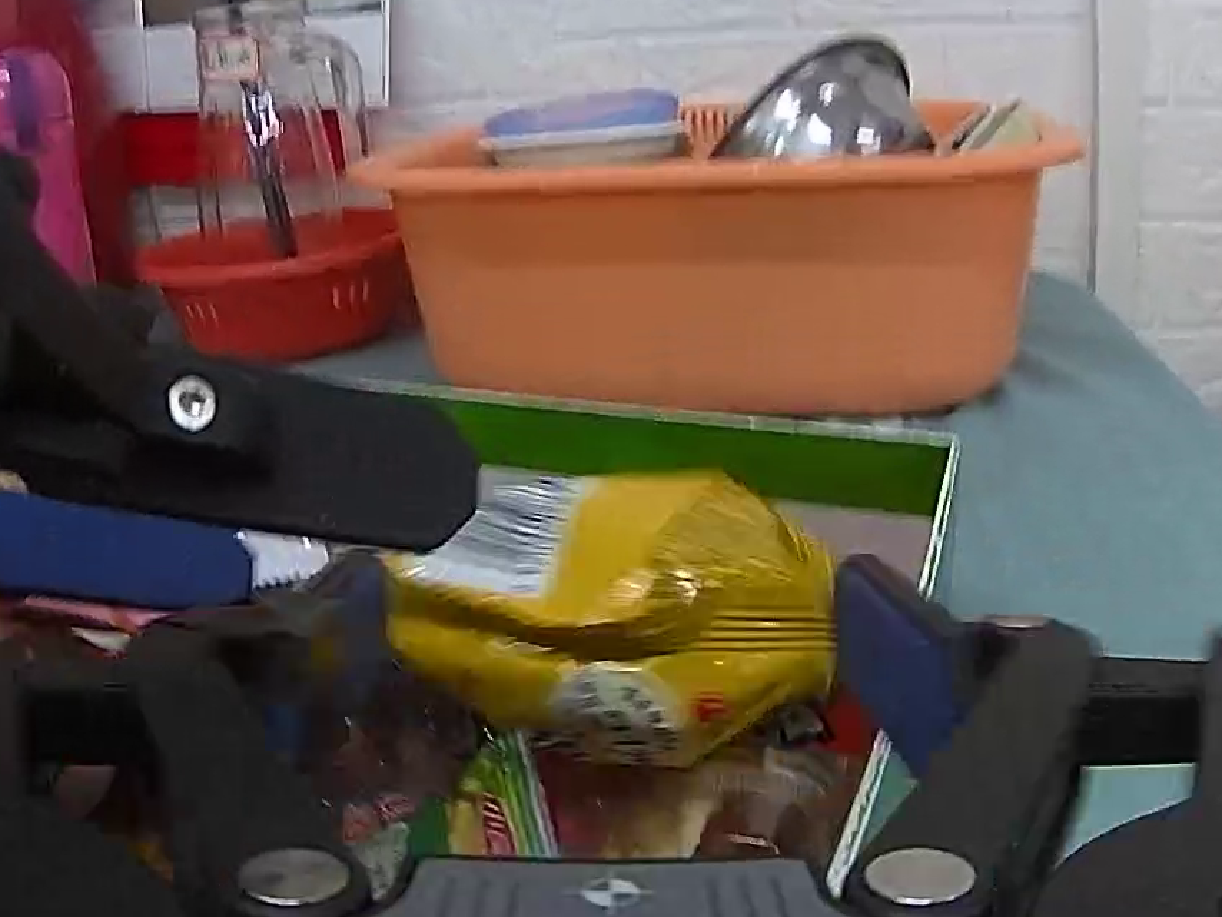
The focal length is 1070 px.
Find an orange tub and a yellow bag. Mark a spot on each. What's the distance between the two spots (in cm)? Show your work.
Orange tub: at (699, 285), depth ~ 42.3 cm
Yellow bag: at (644, 620), depth ~ 15.8 cm
Offset in the image plane ~ 6.3 cm
Depth offset = 42.3 - 15.8 = 26.5 cm
Distance = sqrt(offset in the image plane**2 + depth offset**2) = sqrt(6.3**2 + 26.5**2) = 27.2 cm
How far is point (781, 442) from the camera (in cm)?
27.8
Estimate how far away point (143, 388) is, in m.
0.096
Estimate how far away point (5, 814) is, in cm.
5.5
